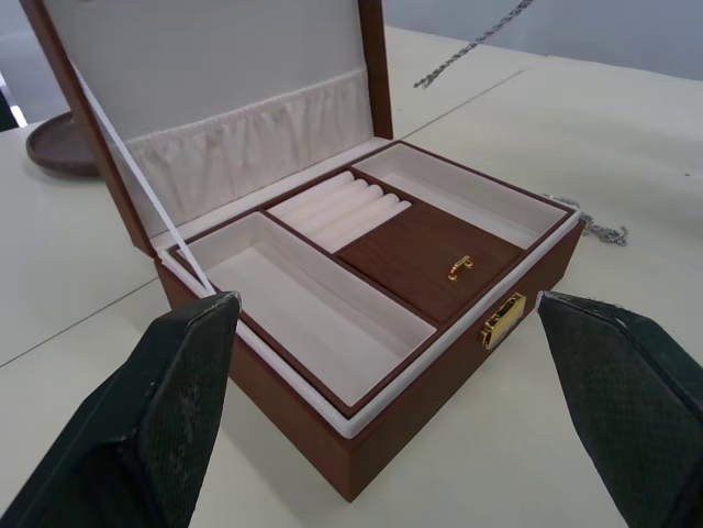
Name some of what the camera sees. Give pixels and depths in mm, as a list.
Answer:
- tray (374,257): 247 mm

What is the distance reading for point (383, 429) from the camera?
18.6 cm

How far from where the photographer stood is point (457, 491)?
209 millimetres

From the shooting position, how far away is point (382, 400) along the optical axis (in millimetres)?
180

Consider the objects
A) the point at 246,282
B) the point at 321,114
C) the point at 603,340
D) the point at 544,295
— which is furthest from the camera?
the point at 321,114

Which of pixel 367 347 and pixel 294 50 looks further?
pixel 294 50

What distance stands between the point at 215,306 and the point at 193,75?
0.230 metres

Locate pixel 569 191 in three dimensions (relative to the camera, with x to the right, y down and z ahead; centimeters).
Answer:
(20.8, -6.4, 41.8)

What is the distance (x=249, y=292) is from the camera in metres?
0.260

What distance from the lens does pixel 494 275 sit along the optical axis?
235mm

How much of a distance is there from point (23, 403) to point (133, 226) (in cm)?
12.3

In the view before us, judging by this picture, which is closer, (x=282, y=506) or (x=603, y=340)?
(x=603, y=340)

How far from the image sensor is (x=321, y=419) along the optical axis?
17.9 cm

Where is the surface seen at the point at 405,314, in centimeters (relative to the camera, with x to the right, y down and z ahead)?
(2.6, 2.7, 21.7)

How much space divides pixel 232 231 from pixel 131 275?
0.112 m

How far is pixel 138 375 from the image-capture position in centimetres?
6.3

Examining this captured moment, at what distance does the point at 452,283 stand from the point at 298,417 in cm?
10.2

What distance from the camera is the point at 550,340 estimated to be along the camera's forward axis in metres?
0.095
